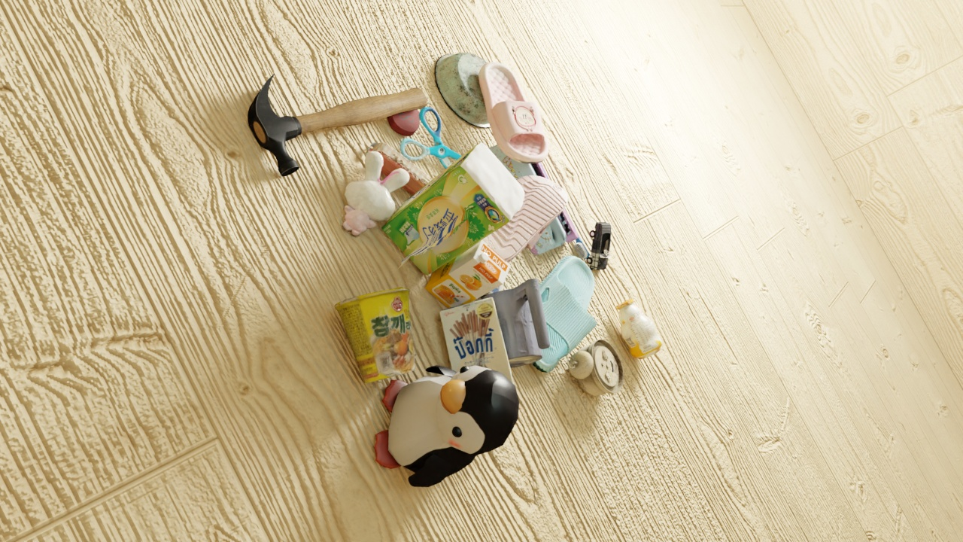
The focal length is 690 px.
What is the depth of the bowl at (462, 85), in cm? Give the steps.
Opposite edges: (467, 52), (467, 123)
Physical size ≈ 12.9 cm
Size in pixels = 123 − 52 = 71 px
Depth = focal length × physical size ÷ size in pixels = 690 × 12.9 ÷ 71 = 125.4 cm
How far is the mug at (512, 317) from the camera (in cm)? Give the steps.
Opposite edges: (507, 289), (534, 362)
Physical size ≈ 11.6 cm
Size in pixels = √((534 − 507)² + (362 − 289)²) = 78 px
Depth = focal length × physical size ÷ size in pixels = 690 × 11.6 ÷ 78 = 102.6 cm
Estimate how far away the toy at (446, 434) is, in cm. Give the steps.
Opposite edges: (377, 434), (510, 433)
Physical size ≈ 16.6 cm
Size in pixels = √((510 − 377)² + (434 − 433)²) = 133 px
Depth = focal length × physical size ÷ size in pixels = 690 × 16.6 ÷ 133 = 86.1 cm
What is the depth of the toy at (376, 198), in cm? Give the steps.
Opposite edges: (396, 169), (355, 235)
Physical size ≈ 11.2 cm
Size in pixels = √((396 − 355)² + (235 − 169)²) = 78 px
Depth = focal length × physical size ÷ size in pixels = 690 × 11.2 ÷ 78 = 99.1 cm
